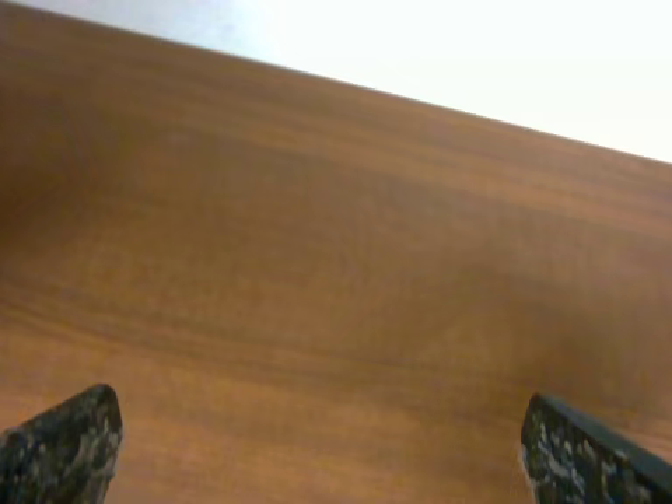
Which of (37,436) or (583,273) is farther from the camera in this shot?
(583,273)

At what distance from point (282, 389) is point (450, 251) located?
0.783 ft

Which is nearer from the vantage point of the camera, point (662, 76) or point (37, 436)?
point (37, 436)

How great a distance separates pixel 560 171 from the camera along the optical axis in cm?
60.9

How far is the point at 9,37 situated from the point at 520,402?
729 millimetres

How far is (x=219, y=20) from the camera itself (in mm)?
577

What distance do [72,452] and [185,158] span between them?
47.3 cm

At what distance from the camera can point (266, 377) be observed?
15.74 inches

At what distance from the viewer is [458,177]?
570 millimetres

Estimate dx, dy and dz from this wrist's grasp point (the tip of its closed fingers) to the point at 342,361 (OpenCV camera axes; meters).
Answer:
(0.008, 0.067, 0.324)

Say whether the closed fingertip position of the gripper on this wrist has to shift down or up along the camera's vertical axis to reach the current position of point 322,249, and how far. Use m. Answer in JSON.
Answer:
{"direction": "up", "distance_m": 0.036}

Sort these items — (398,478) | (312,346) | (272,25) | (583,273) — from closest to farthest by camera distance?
1. (398,478)
2. (312,346)
3. (583,273)
4. (272,25)

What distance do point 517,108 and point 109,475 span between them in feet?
2.143

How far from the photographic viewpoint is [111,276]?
16.65 inches

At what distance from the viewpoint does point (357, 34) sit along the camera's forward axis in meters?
0.567

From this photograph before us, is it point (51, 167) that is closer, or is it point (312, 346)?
point (312, 346)

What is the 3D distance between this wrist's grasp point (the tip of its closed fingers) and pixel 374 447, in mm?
320

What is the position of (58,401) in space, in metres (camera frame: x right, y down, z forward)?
(-0.223, 0.120, 0.360)

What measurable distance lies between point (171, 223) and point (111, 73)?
9.57 inches

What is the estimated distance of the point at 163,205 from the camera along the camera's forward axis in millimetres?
474

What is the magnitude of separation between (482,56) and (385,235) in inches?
10.55

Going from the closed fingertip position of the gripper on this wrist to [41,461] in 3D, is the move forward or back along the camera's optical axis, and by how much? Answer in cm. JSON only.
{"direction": "back", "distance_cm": 2.7}

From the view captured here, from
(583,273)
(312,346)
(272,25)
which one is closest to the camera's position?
(312,346)

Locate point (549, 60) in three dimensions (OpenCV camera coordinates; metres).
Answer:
(0.263, -0.235, 0.558)

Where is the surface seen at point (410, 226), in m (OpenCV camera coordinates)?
(0.084, -0.029, 0.516)

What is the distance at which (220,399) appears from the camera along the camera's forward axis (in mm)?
383

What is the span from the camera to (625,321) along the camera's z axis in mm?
499
